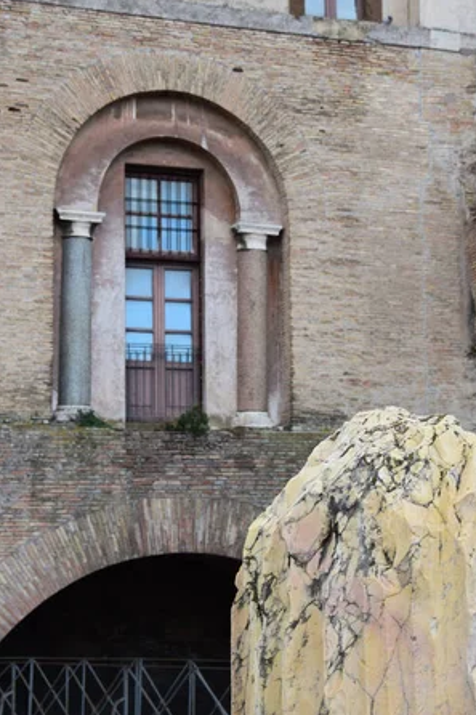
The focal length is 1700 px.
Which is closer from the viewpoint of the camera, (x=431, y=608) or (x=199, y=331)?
(x=431, y=608)

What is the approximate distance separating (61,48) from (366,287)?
145 inches

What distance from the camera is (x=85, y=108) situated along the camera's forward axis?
1561cm

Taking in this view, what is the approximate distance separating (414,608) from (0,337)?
10434 mm

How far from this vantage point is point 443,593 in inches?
193

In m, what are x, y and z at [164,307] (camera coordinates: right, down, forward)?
(-0.71, -0.49, 16.39)

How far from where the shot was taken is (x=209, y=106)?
1628 centimetres

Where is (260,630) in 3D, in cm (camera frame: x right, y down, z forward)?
(7, 86, 534)

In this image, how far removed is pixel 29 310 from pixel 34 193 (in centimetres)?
108

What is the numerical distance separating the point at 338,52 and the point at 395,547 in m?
12.2

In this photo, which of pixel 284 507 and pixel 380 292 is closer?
pixel 284 507

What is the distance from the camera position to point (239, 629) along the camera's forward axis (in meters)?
5.57

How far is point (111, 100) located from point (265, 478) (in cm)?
381

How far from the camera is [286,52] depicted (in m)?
16.4

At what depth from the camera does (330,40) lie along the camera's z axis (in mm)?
16606

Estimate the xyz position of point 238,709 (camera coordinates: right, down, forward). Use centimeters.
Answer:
(0, 113, 550)

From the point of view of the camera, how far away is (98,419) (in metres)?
15.3

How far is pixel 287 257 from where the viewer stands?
53.4ft

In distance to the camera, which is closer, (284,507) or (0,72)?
(284,507)

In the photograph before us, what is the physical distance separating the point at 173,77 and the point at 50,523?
177 inches

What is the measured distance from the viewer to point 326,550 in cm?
517
